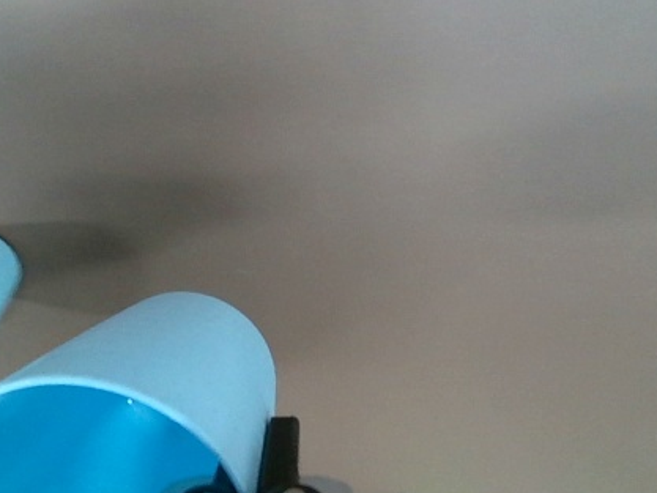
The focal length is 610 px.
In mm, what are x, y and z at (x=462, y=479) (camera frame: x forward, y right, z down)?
(521, 112, 195)

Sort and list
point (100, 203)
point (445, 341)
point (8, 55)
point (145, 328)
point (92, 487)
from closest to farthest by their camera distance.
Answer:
1. point (145, 328)
2. point (92, 487)
3. point (8, 55)
4. point (100, 203)
5. point (445, 341)

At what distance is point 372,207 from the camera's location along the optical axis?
40.1cm

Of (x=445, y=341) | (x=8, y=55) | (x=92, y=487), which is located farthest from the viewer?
(x=445, y=341)

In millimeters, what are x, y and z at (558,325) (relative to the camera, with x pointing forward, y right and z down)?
(444, 164, 56)

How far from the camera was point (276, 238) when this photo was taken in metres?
0.41

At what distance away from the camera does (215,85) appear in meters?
0.36

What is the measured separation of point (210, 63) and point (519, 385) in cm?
32.4

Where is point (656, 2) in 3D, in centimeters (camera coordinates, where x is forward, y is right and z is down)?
(33.9, 18.2, -13.6)

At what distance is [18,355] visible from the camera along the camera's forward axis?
46.6 cm

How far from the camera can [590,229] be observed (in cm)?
40.7

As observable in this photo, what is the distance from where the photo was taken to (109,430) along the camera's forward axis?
0.19 m

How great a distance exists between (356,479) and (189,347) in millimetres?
421

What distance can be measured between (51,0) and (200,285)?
0.676ft

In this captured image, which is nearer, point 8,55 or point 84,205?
point 8,55

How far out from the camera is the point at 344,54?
354 millimetres

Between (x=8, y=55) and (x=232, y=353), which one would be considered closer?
(x=232, y=353)

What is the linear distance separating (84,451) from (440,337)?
0.31 m

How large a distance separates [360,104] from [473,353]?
8.15 inches

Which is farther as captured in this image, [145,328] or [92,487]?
[92,487]

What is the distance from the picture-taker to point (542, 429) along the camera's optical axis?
492 millimetres

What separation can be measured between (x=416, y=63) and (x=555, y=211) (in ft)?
0.44

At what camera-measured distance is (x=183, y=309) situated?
0.17 m
